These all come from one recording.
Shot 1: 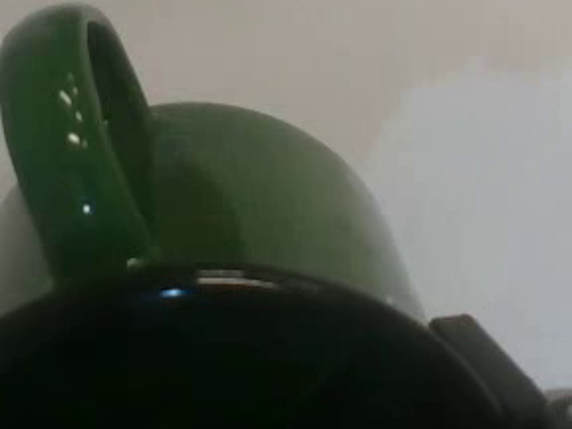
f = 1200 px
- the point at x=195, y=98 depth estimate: 13 inches.
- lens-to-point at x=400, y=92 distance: 13 inches.
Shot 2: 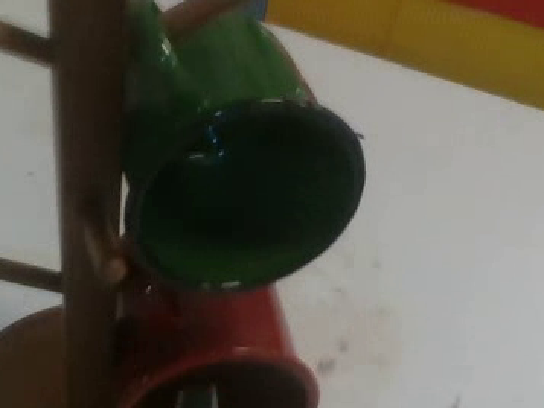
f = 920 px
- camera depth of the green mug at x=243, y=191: 15 inches.
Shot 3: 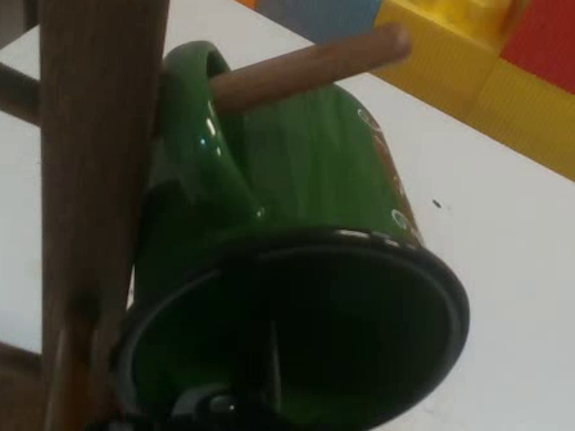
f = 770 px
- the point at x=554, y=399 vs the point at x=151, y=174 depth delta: 12 inches.
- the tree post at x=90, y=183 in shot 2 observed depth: 14 inches.
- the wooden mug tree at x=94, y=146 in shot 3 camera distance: 7 inches.
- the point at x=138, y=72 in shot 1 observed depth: 13 inches.
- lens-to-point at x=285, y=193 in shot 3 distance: 7 inches.
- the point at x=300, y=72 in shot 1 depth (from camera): 13 inches.
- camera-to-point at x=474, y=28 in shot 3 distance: 36 inches.
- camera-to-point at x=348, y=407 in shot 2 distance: 22 inches.
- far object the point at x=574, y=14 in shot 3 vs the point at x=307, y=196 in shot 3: The point at x=574, y=14 in shot 3.
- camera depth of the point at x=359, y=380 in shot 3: 9 inches.
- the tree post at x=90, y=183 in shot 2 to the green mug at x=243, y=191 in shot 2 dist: 3 inches.
